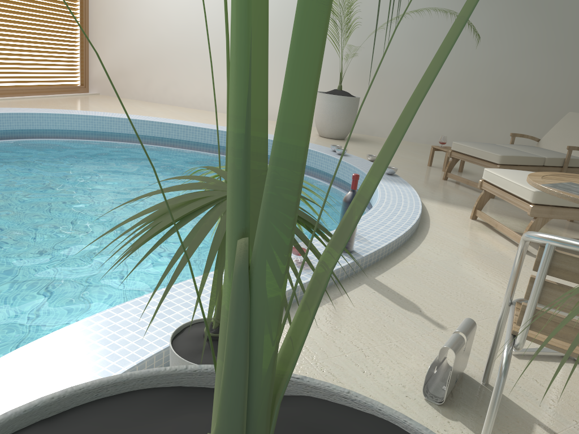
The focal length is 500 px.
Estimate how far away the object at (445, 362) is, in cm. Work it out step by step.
Opposite edges: (475, 322), (427, 400)
True size: about 32.9 cm
Size in pixels = sqrt((475 - 427)^2 + (400 - 322)^2) = 92 px
Depth = focal length * true size / size in pixels = 500 * 32.9 / 92 = 178.8 cm
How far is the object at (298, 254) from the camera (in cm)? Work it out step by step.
Opposite edges: (301, 244), (297, 266)
True size: about 11.9 cm
Size in pixels = sqrt((301 - 297)^2 + (266 - 244)^2) = 22 px
Depth = focal length * true size / size in pixels = 500 * 11.9 / 22 = 270.5 cm
